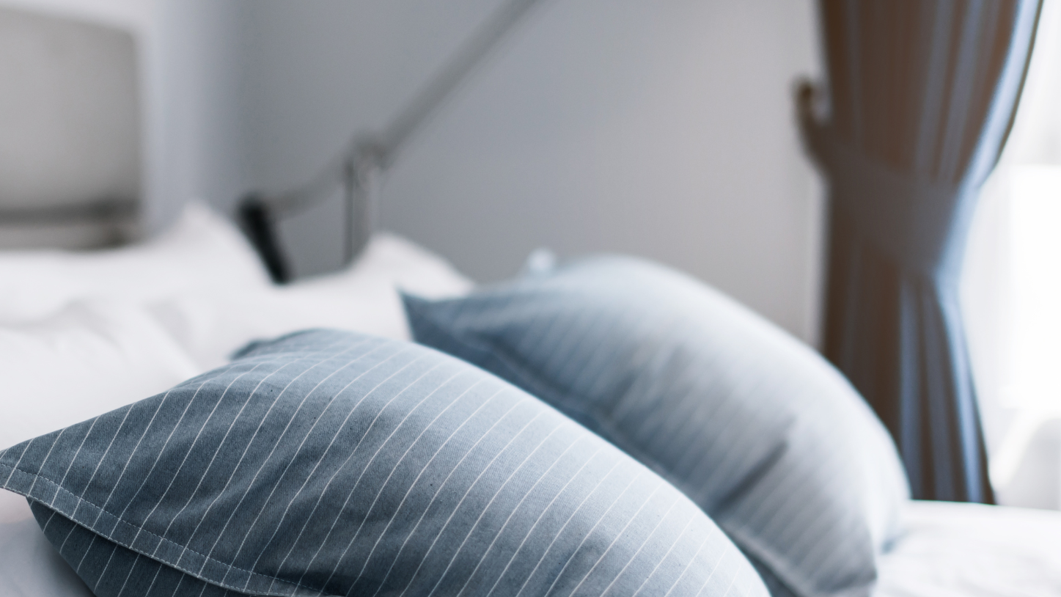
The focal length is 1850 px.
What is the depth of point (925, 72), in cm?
209.6
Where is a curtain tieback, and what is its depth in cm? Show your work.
Position in the image: (885, 196)
Opposite edges: (795, 98), (957, 264)
Size in pixels = sqrt((957 - 795)^2 + (264 - 98)^2) = 232 px
Actual size: about 26.6 cm
Depth = focal length * actual size / size in pixels = 1850 * 26.6 / 232 = 212.1 cm
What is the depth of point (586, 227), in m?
2.378
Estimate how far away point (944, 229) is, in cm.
211.1
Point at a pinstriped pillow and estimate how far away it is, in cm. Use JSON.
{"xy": [423, 582], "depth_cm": 113.1}
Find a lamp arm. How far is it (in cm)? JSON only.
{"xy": [405, 120], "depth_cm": 220.0}
